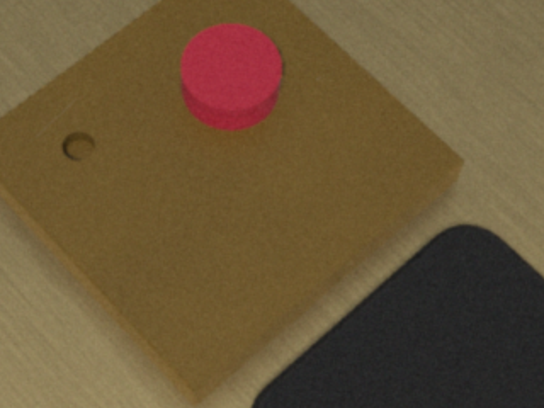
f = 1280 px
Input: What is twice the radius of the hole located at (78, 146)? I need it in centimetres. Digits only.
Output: 0.7
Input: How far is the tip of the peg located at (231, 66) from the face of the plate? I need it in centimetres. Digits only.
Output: 0.9
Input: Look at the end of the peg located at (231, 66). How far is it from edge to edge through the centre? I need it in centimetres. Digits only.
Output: 2.3
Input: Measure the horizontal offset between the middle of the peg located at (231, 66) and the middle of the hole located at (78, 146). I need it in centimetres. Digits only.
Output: 3.8
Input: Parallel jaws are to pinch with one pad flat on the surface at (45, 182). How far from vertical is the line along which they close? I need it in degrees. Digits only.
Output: 0
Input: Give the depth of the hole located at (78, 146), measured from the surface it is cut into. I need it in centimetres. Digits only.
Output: 0.4
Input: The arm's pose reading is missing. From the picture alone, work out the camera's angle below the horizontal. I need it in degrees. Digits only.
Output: 64
